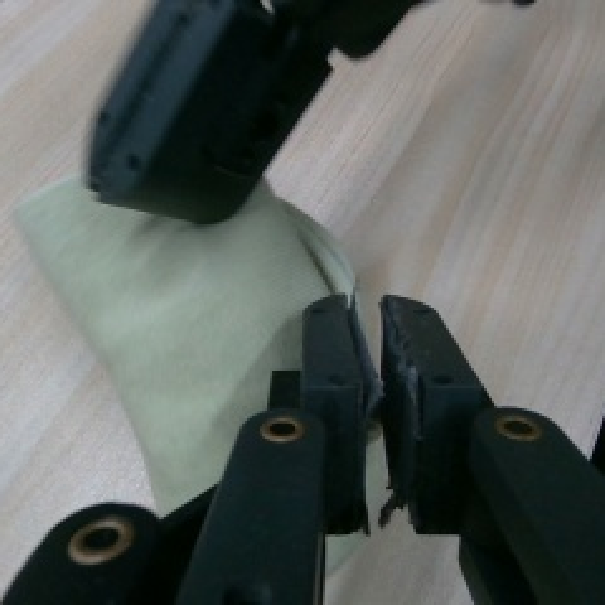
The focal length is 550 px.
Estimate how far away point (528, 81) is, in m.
0.174
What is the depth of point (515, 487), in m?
0.055
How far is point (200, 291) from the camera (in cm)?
9.7
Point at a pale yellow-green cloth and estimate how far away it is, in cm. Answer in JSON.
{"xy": [187, 296], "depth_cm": 9.7}
